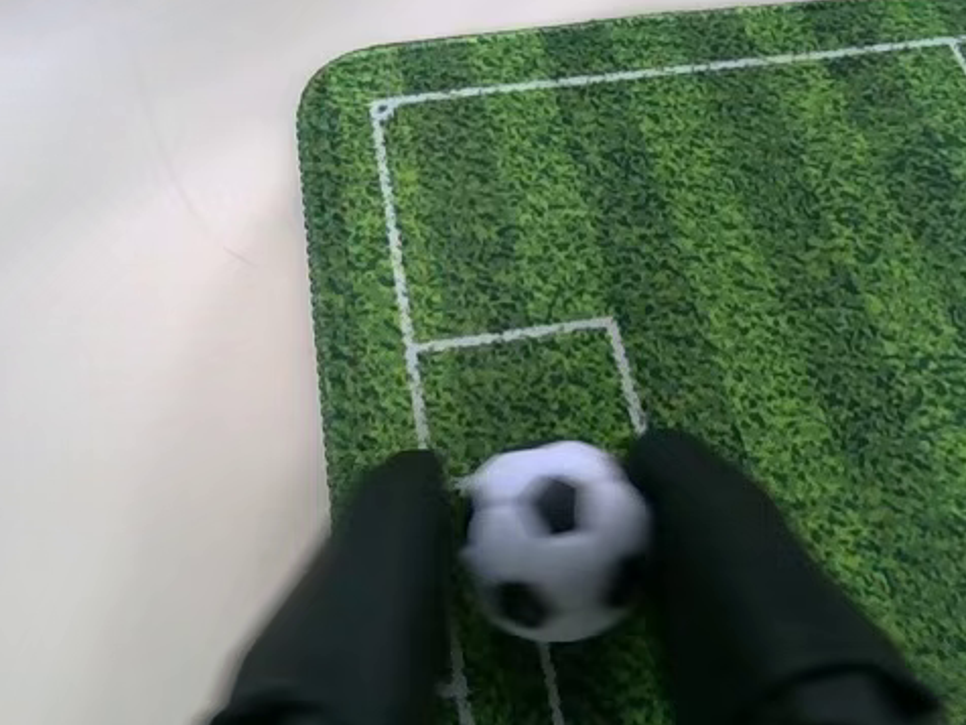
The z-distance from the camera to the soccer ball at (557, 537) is 8.4 cm.
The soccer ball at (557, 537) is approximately 2.1 cm in width.
